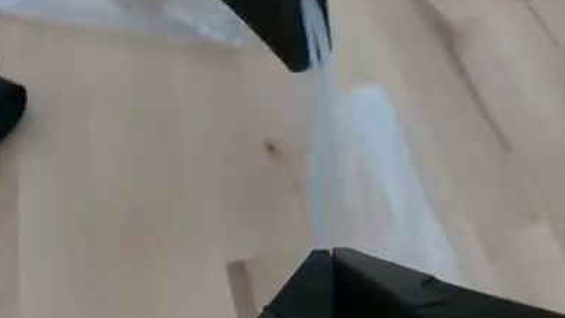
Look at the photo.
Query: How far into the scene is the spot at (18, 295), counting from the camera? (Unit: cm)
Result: ~20.1 cm
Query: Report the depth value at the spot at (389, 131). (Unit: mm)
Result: ~276 mm
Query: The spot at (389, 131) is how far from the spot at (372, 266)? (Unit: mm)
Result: ~194 mm
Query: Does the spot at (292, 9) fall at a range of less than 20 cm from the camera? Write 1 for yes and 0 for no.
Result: 1
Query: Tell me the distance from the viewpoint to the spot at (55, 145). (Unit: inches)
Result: ~9.5 in
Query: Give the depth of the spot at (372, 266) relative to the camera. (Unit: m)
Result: ~0.090 m
